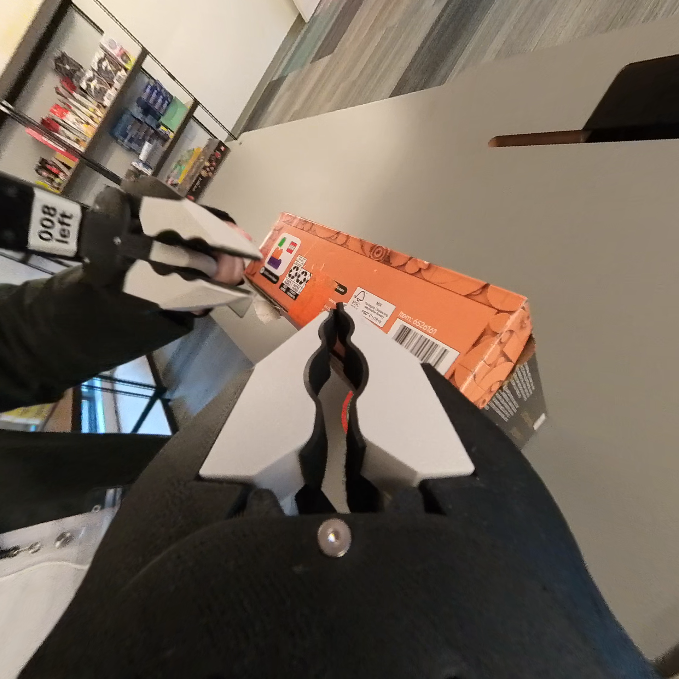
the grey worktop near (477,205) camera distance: 0.42 meters
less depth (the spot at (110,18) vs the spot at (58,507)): the spot at (58,507)
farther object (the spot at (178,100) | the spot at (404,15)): the spot at (178,100)
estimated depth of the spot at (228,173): 1.34 meters
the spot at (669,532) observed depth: 0.22 meters
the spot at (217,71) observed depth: 3.59 meters
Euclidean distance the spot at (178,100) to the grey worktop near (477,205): 4.09 meters
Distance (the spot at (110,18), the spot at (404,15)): 2.96 meters
